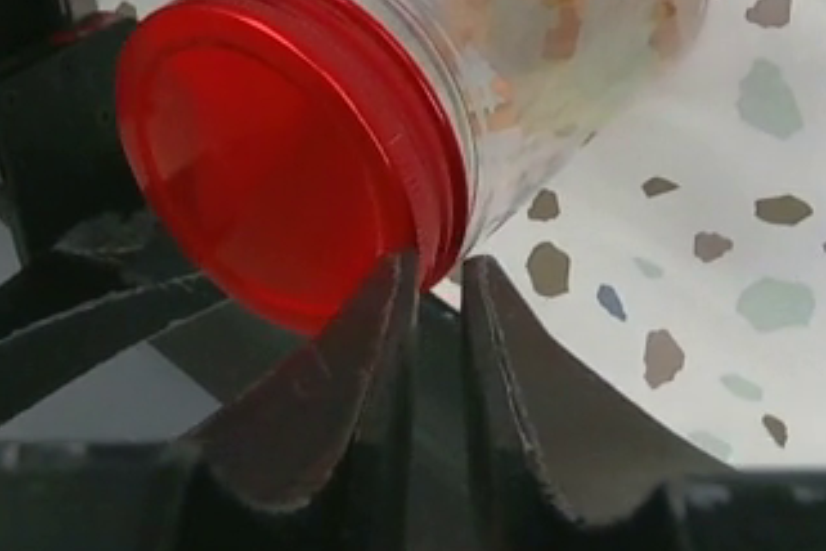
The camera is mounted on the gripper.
How much reach is still needed along the approach axis to get level with the jar?
Answer:
0.014 m
How big is the sideways gap from the hand to the jar, and which way?
Answer:
Left by 0.011 m
how far till the fingertips are even with the red lid
Answer:
0.015 m
Side offset from my fingertips to the red lid?
Answer:
Left by 0.022 m
